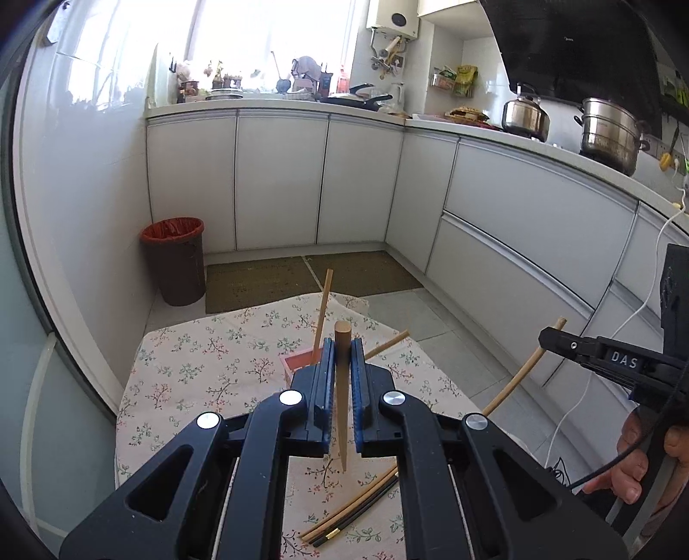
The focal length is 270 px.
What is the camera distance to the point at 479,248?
2.926 feet

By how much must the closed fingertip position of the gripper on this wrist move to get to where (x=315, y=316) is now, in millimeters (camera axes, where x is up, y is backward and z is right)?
(-41, -456, -66)

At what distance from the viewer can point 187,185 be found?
0.937 metres

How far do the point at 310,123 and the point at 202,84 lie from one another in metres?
0.874

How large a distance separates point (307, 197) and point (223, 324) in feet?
2.746

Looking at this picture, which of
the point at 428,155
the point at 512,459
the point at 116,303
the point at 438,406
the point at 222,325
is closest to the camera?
the point at 512,459

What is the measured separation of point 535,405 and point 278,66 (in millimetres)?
2206

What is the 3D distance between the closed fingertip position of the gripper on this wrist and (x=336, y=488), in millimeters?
292

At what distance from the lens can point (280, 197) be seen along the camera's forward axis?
1.143m

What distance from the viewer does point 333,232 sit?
1.361 metres

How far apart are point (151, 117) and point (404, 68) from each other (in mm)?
1637

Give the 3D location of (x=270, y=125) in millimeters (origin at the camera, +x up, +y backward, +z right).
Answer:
(658, -942, -313)

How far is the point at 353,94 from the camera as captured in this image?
1209 mm

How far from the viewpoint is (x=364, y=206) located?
1337mm

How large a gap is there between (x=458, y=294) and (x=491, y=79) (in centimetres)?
136.0

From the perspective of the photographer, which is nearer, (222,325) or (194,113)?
(222,325)

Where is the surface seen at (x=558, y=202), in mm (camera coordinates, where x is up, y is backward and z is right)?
(232, -562, 622)

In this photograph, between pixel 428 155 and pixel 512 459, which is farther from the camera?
pixel 428 155

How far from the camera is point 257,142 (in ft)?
3.167

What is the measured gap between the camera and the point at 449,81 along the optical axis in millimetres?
1203

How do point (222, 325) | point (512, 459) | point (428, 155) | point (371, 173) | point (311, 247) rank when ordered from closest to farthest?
point (512, 459)
point (222, 325)
point (428, 155)
point (371, 173)
point (311, 247)

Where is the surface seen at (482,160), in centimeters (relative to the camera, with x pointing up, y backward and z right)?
(44.1, -80.1, 49.8)

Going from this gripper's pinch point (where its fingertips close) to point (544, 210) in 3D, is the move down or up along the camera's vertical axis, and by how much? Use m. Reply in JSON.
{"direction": "up", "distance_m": 0.251}

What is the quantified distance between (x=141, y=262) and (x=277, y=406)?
1081mm

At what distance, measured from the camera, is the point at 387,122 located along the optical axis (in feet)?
3.663

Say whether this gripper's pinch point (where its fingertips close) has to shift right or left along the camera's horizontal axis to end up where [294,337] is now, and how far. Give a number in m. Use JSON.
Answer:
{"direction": "left", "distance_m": 0.102}

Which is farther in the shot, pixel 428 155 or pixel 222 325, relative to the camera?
pixel 428 155
